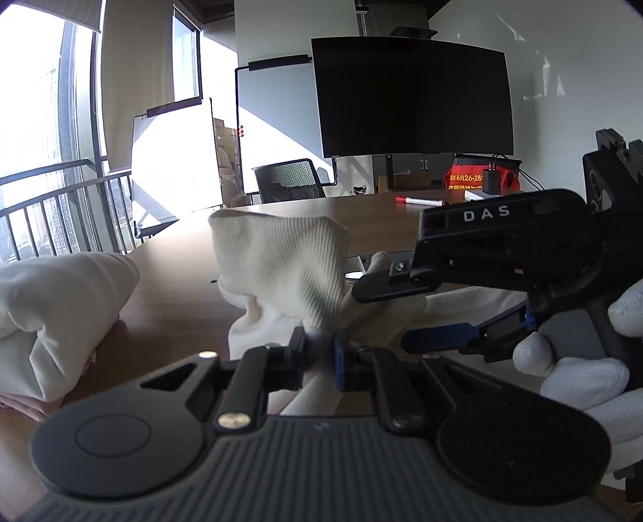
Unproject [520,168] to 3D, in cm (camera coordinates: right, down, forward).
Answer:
(175.9, -84.6, 212.4)

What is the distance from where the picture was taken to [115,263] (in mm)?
274

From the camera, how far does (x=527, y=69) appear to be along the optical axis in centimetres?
161.8

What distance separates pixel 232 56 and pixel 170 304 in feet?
13.565

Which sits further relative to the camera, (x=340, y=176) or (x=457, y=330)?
(x=340, y=176)

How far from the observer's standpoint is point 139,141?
1636mm

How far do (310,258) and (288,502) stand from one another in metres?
0.126

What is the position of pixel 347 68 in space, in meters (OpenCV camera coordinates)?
(0.143, -1.153, 1.493)

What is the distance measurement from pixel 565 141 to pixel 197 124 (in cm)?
261.9

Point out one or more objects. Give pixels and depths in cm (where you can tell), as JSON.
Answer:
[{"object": "wooden table", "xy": [177, 289], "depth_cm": 40.3}, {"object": "monitor", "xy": [410, 92], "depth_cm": 155.6}, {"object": "red marker", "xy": [420, 201]}]

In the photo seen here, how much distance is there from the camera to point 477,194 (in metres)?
0.723

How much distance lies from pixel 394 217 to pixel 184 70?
3658mm

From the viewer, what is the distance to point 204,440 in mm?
52

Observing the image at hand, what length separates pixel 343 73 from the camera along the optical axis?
150.4cm

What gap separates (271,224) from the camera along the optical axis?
16.3 centimetres

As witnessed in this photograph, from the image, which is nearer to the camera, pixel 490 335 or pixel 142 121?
pixel 490 335

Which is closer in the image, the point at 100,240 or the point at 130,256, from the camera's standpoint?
the point at 130,256

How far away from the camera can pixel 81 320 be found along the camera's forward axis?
18.7 centimetres
